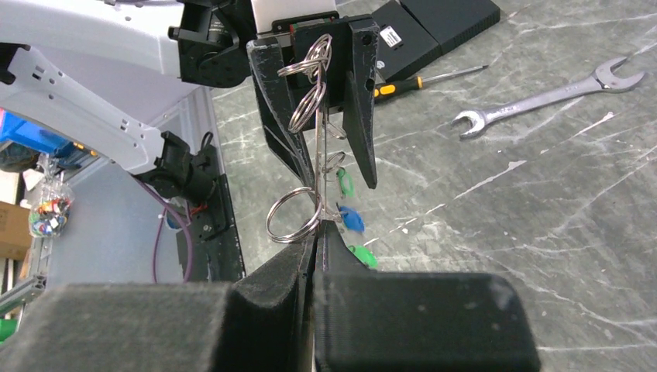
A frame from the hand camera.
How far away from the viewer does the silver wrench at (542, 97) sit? around 44.1cm
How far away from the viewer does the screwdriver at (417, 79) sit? around 52.0cm
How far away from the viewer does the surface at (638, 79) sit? around 40.2cm
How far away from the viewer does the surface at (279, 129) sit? around 27.6cm
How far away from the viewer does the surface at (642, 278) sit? around 33.4cm
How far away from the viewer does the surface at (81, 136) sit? around 42.6cm
